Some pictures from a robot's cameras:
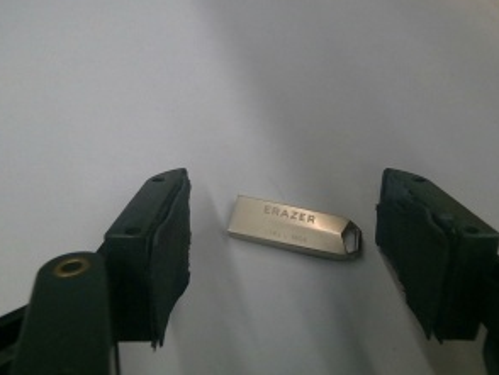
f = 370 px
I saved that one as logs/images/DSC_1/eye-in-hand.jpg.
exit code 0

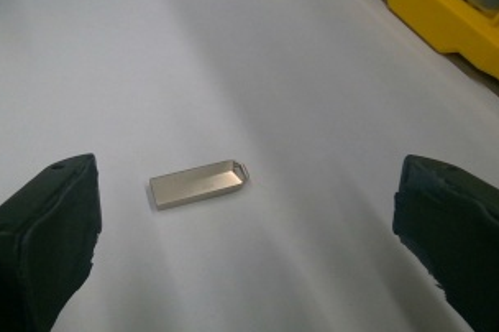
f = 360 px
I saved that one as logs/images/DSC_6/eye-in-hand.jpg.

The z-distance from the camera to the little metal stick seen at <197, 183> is 6 inches.
